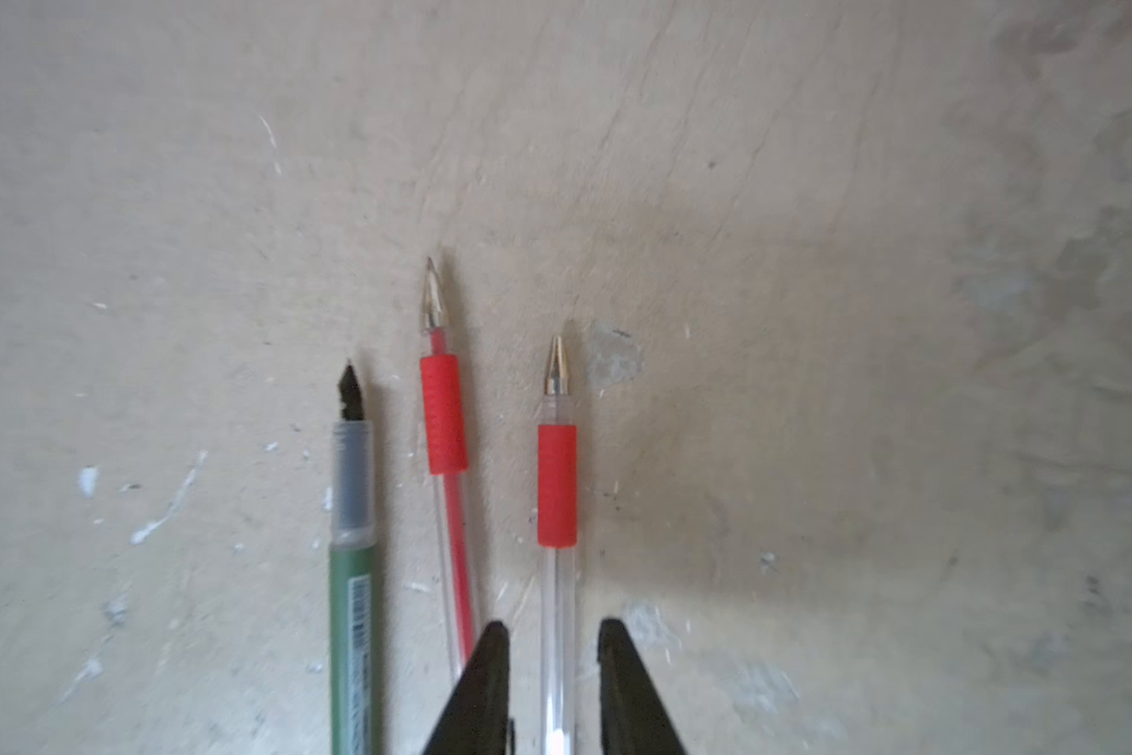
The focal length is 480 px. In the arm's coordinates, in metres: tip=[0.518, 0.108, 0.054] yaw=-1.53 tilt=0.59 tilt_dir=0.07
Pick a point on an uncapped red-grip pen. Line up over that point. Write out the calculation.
Uncapped red-grip pen: at (557, 485)
Where the gripper would land: (553, 597)
Offset right in the image ≈ 0.000 m
Offset up in the image ≈ 0.029 m
Image right, in the arm's axes = (cos(yaw), sin(yaw)) = (cos(-1.53), sin(-1.53)) = (0.041, -0.999)
Image up, in the arm's axes = (-sin(yaw), cos(yaw)) = (0.999, 0.041)
Move = offset right * image right + offset up * image up = 0.000 * (0.041, -0.999) + 0.029 * (0.999, 0.041) = (0.029, 0.001) m
New position = tip + move = (0.518, 0.108) + (0.029, 0.001) = (0.547, 0.109) m
Length of the move = sqrt(0.029^2 + 0.001^2) = 0.029 m
Lined up before moving (within 0.02 m)? 0.029 >= 0.02, so no
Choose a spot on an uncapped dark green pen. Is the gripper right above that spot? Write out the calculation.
Uncapped dark green pen: at (350, 618)
Where the gripper would land: (553, 597)
Offset right in the image ≈ -0.051 m
Offset up in the image ≈ -0.003 m
Image right, in the arm's axes = (cos(yaw), sin(yaw)) = (cos(-1.53), sin(-1.53)) = (0.041, -0.999)
Image up, in the arm's axes = (-sin(yaw), cos(yaw)) = (0.999, 0.041)
Move = offset right * image right + offset up * image up = -0.051 * (0.041, -0.999) + (-0.003) * (0.999, 0.041) = (-0.005, 0.051) m
New position = tip + move = (0.518, 0.108) + (-0.005, 0.051) = (0.513, 0.159) m
Length of the move = sqrt((-0.005)^2 + 0.051^2) = 0.051 m
Lined up (within 0.02 m)? 0.051 >= 0.02, so no
